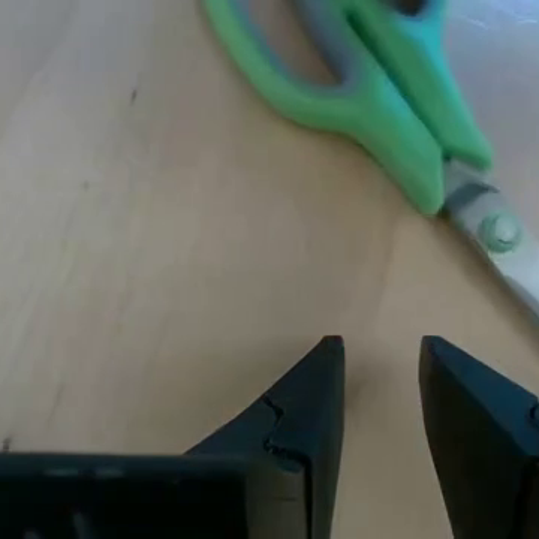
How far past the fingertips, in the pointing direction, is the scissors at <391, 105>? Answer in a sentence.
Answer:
Along the tool axis, the scissors at <391, 105> sits beyond the tool tip by 3.5 cm.
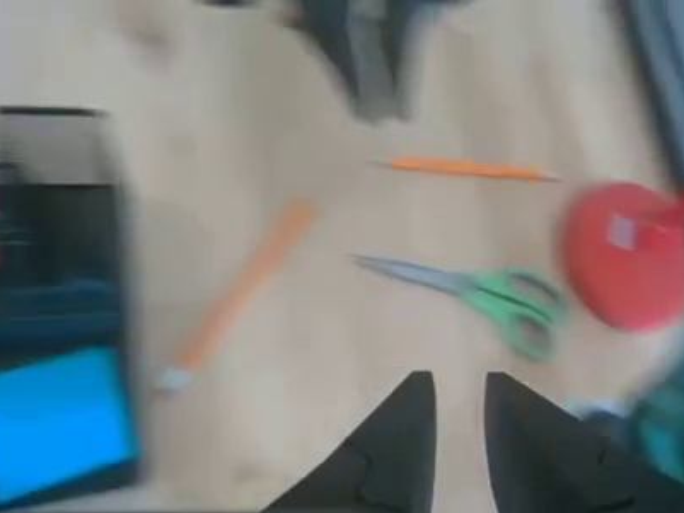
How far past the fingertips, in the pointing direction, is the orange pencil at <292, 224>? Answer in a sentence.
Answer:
Along the tool axis, the orange pencil at <292, 224> sits beyond the tool tip by 33.1 cm.
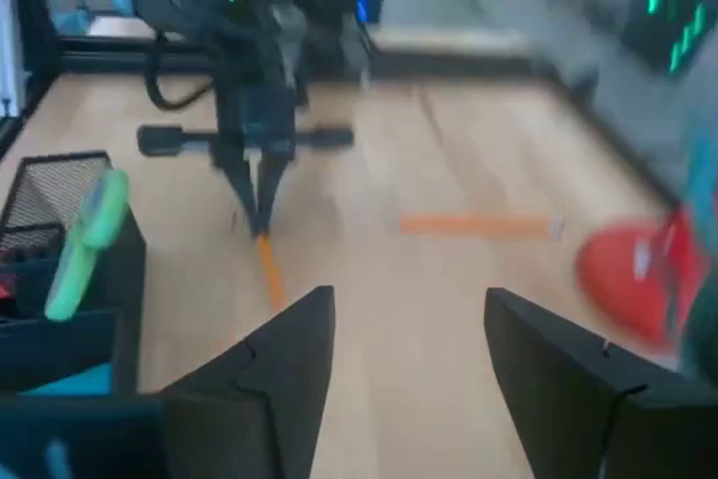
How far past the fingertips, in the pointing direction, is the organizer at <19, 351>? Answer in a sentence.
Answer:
Along the tool axis, the organizer at <19, 351> sits beyond the tool tip by 14.4 cm.
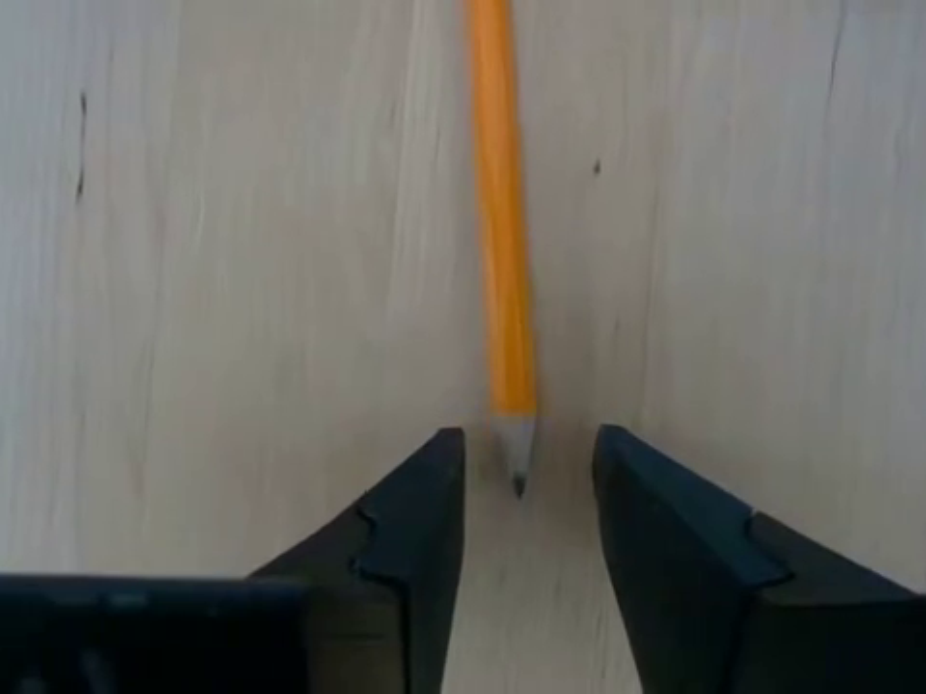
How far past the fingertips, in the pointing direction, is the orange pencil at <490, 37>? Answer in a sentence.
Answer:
Along the tool axis, the orange pencil at <490, 37> sits beyond the tool tip by 2.3 cm.
